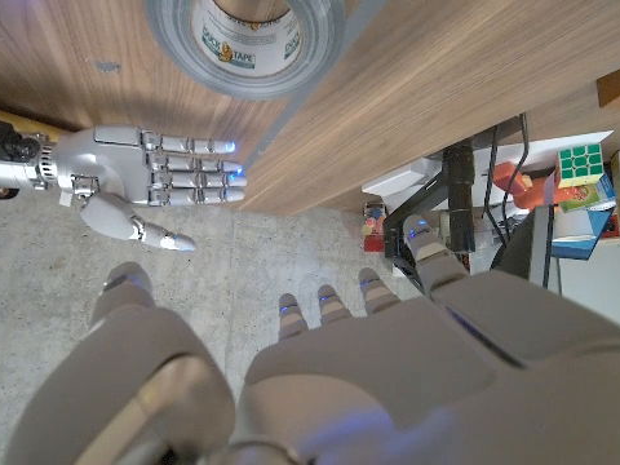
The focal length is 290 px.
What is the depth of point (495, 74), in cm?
29.8
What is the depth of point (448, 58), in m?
0.282
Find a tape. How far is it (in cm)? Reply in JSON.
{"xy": [247, 39], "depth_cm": 24.6}
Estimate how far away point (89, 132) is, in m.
0.323
